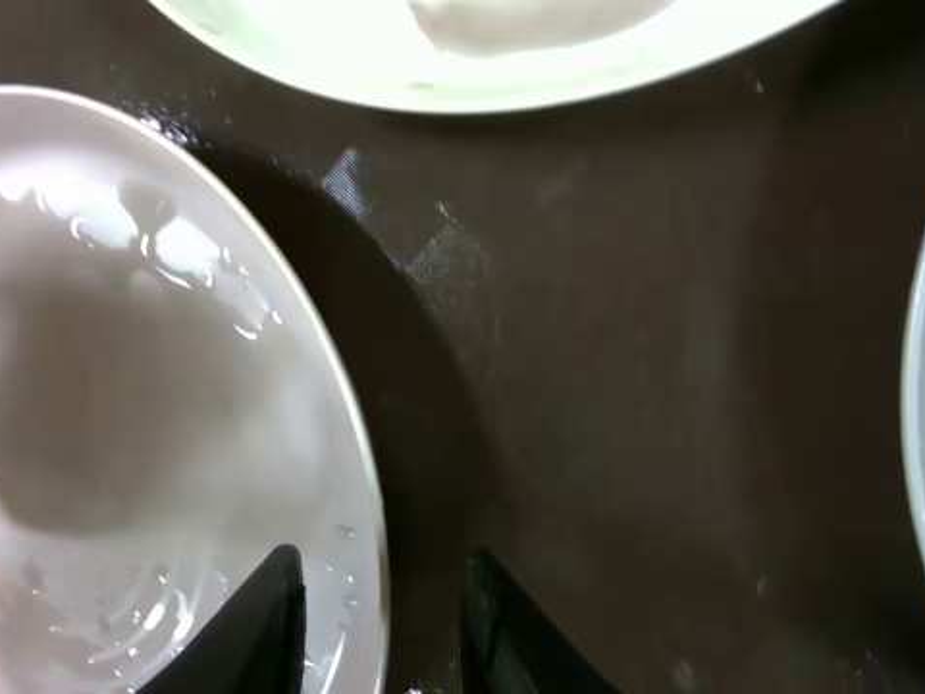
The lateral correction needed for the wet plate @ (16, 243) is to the left.
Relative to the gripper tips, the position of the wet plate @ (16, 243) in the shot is higher.
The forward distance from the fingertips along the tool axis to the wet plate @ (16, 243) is 7 centimetres.
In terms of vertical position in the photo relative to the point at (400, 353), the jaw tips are further down.
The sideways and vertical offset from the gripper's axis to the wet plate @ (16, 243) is 9 centimetres left and 3 centimetres up.
